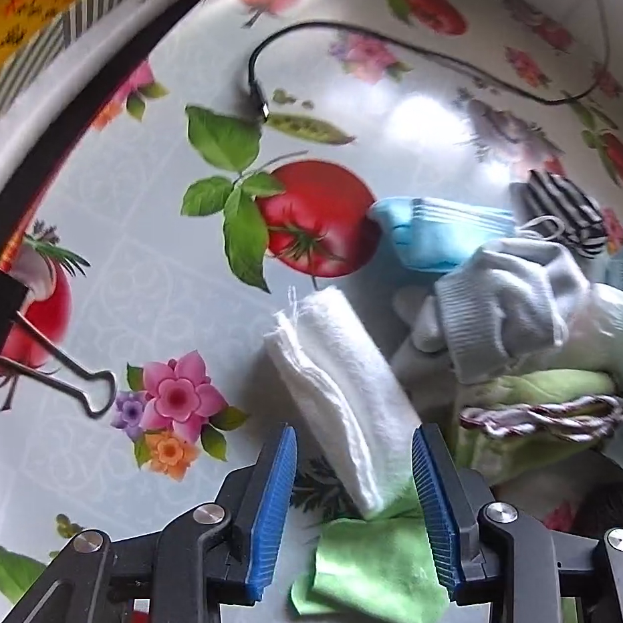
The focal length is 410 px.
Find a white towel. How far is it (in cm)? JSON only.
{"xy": [343, 388], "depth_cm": 17.4}
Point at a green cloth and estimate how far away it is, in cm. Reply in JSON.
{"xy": [373, 568], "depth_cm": 17.7}
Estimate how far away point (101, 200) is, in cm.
16.8
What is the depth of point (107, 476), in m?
0.15
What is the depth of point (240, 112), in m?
0.20
